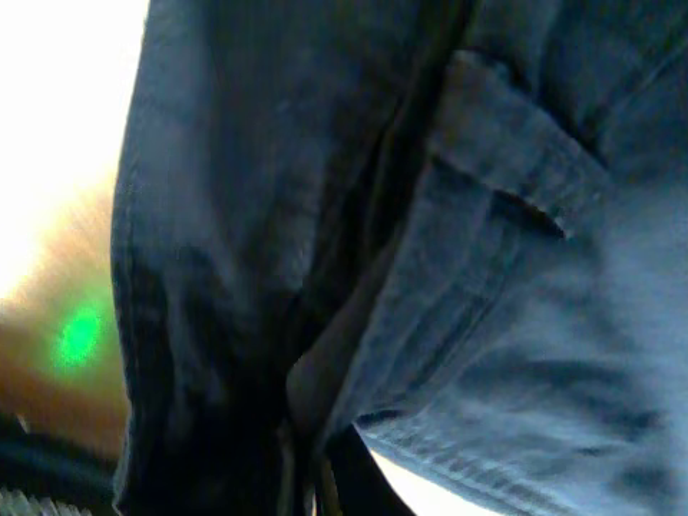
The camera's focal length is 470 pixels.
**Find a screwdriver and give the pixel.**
This photo doesn't show any screwdriver.

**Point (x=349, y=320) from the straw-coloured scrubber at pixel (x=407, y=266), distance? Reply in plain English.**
The camera can't see the straw-coloured scrubber from here.

